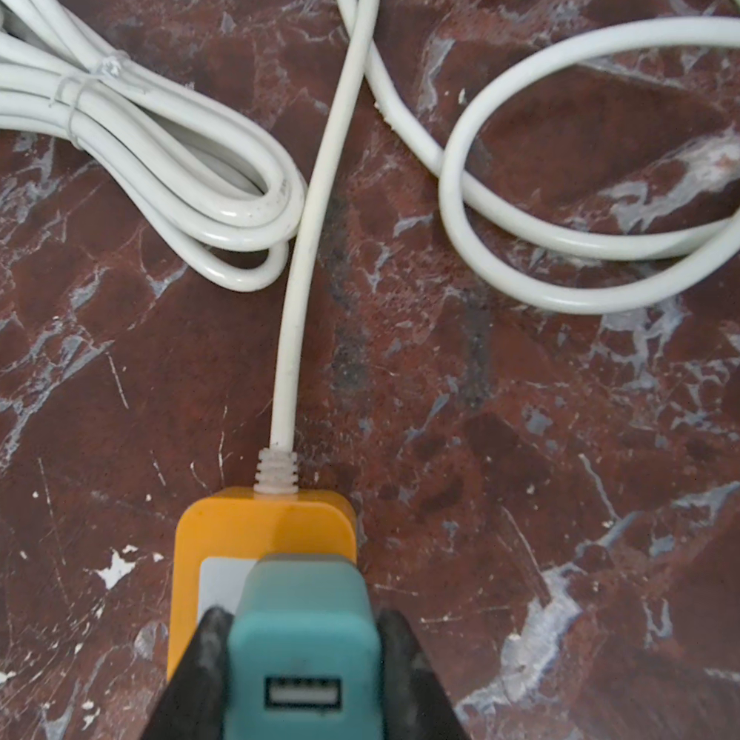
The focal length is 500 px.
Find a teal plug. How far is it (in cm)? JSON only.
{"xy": [302, 647], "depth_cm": 8.1}
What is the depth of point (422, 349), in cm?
16.9
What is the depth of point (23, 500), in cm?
17.5
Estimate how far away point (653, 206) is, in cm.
16.9
